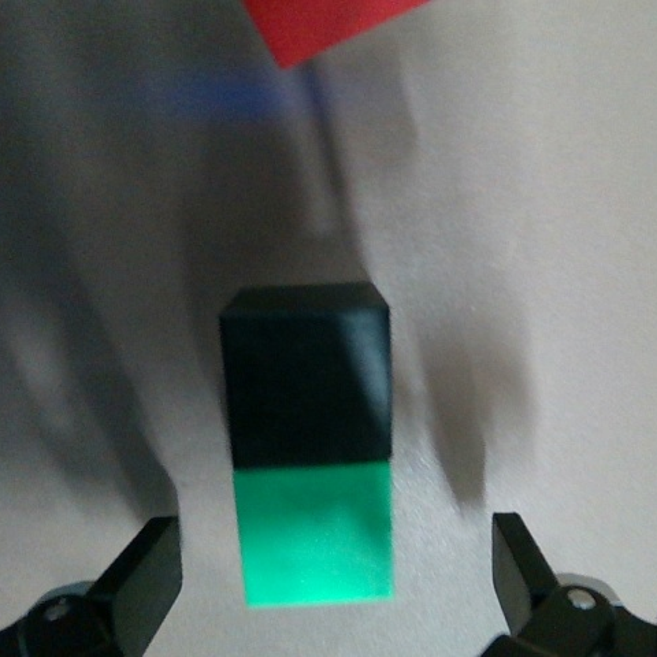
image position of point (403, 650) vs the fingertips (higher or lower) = lower
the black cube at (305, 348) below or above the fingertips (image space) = above
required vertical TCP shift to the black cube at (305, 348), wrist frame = 6.2 cm up
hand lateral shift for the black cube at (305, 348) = 0.4 cm left
